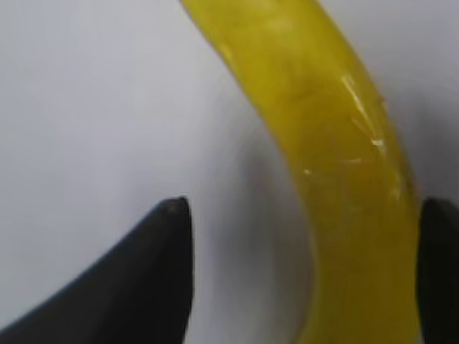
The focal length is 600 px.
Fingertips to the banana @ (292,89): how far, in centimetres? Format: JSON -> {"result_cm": 3.5}
